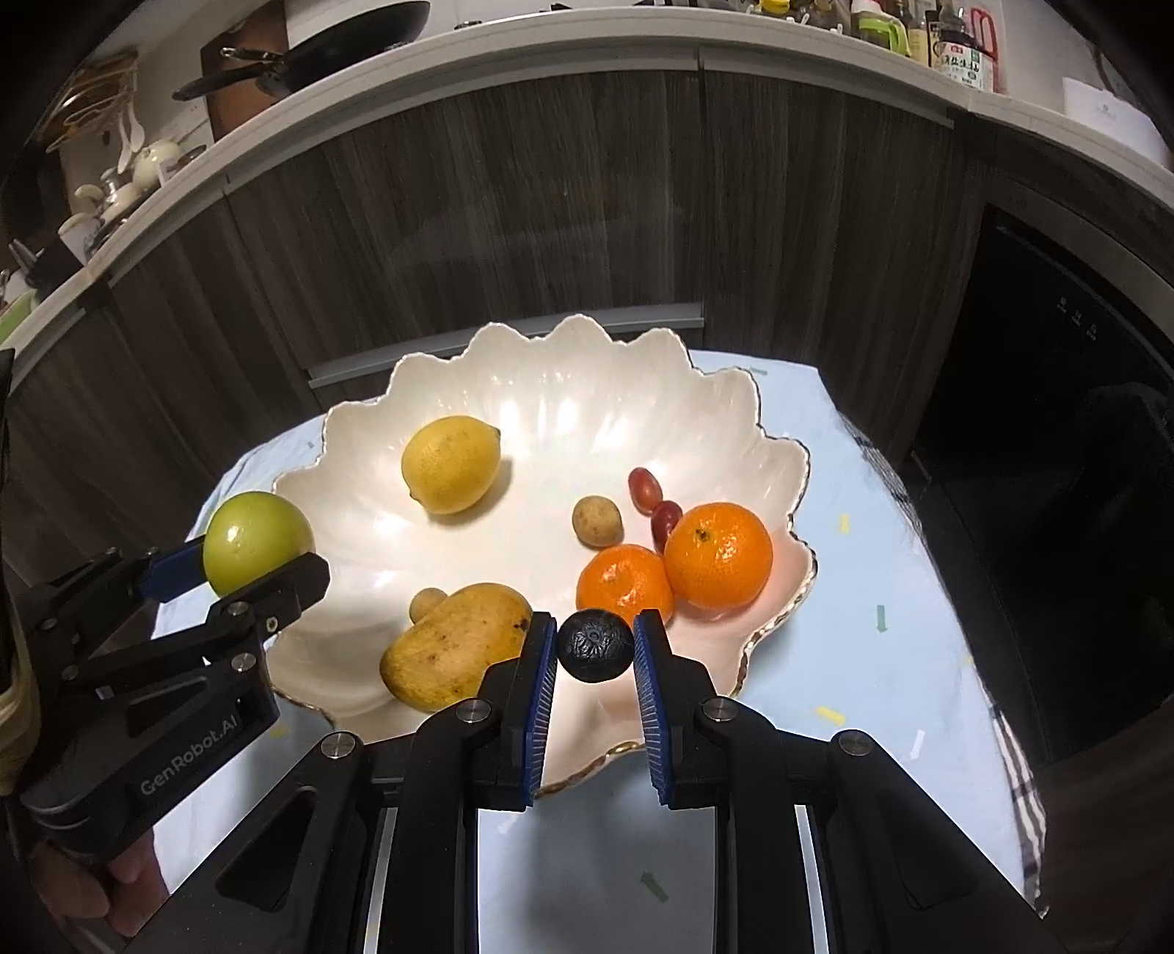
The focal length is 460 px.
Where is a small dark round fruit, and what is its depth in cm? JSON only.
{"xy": [596, 647], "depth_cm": 11.5}
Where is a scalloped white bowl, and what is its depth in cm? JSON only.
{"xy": [585, 409], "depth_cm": 29.5}
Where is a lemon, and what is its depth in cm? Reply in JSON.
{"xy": [450, 461], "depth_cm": 23.8}
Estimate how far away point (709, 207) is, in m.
0.430
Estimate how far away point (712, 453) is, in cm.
24.6
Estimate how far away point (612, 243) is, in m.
0.468
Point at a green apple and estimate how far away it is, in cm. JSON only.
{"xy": [258, 531], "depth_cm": 12.7}
